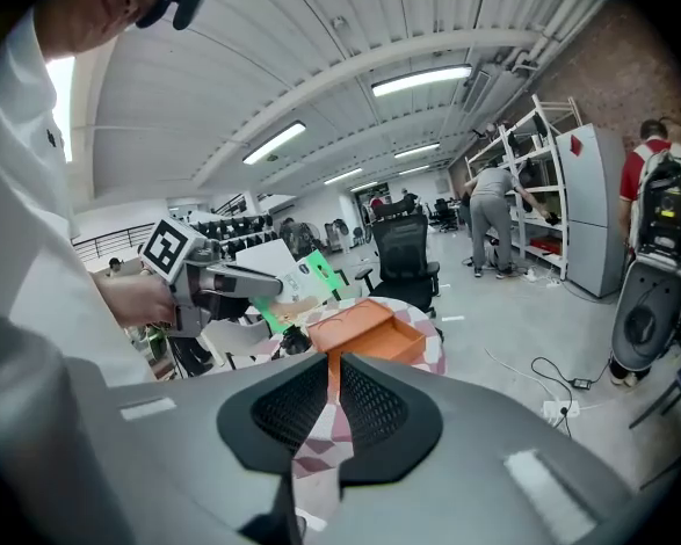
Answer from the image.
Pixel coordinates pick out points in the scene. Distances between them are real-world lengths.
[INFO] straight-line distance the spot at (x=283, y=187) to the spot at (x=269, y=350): 5.53 m.
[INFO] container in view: 1.
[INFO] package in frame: 1.
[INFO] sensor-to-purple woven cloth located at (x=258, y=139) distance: Not in the image.
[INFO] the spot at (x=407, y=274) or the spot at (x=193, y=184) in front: The spot at (x=407, y=274).
